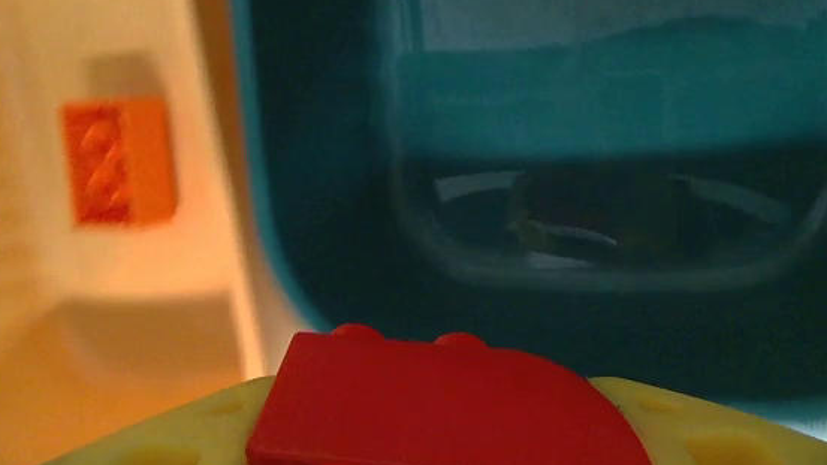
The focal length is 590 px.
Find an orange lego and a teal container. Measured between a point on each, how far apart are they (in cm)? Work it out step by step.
Orange lego: pixel (118, 139), depth ≈ 21.1 cm
Teal container: pixel (576, 79), depth ≈ 17.9 cm
Difference across the image ≈ 15.9 cm
Depth difference = 21.1 - 17.9 = 3.2 cm
Straight-line distance = sqrt(difference across the image^2 + depth difference^2) = sqrt(15.9^2 + 3.2^2) = 16.2 cm
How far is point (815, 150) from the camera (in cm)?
16.1
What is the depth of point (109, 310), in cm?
24.8
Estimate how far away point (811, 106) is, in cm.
16.0
